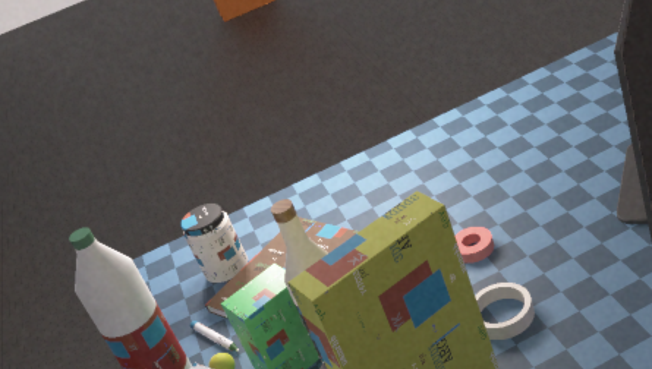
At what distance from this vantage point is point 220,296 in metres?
1.64

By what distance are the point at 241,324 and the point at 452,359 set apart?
1.071ft

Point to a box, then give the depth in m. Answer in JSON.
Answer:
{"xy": [400, 333], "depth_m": 1.145}

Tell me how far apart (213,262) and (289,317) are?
12.27 inches

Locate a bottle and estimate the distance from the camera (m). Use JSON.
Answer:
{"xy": [128, 318], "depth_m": 1.392}

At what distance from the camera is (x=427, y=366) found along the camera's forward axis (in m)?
1.19

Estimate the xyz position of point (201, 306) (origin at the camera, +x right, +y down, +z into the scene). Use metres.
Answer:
(-0.211, 0.209, 1.664)

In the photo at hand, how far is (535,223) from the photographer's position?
153.6 cm

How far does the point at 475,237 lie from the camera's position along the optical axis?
154.3cm

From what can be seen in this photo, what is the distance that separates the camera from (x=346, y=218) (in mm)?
1731

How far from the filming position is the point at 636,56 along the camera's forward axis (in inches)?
47.73

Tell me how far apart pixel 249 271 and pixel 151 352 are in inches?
11.19

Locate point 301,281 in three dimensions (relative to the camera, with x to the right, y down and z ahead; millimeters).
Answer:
(-28, 111, 1092)

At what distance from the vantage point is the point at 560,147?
5.531 ft

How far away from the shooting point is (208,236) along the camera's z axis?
5.380 ft
